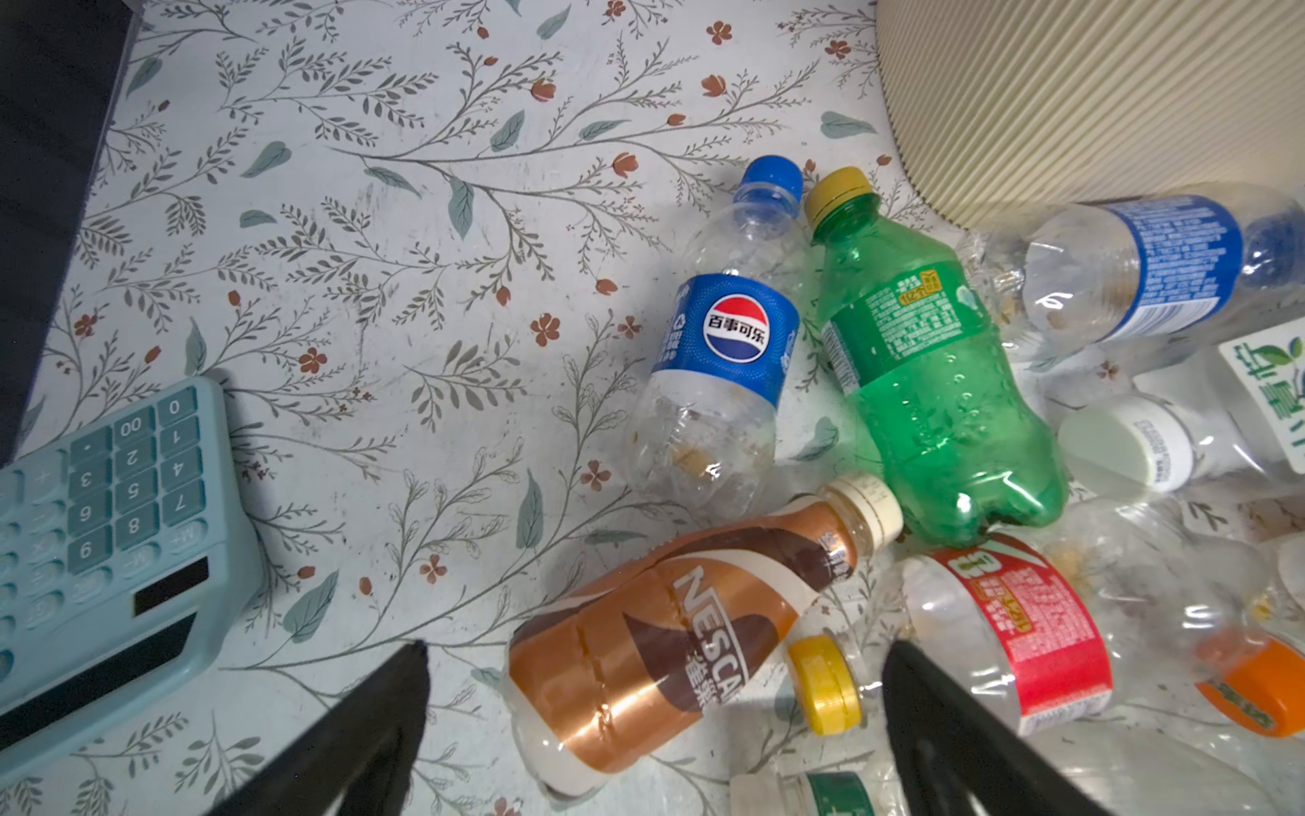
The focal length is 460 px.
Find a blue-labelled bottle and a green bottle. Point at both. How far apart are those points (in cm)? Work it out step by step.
Blue-labelled bottle: pixel (700, 437), depth ≈ 16.6 cm
Green bottle: pixel (913, 341), depth ≈ 17.7 cm
Offset in the image plane ≈ 9.0 cm
Depth offset = 17.7 − 16.6 = 1.1 cm
Straight-line distance = √(offset in the image plane² + depth offset²) = √(9.0² + 1.1²) = 9.1 cm
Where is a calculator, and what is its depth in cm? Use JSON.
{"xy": [129, 545], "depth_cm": 20.5}
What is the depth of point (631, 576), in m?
0.171
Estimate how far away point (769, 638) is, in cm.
16.6
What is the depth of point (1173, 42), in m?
0.149
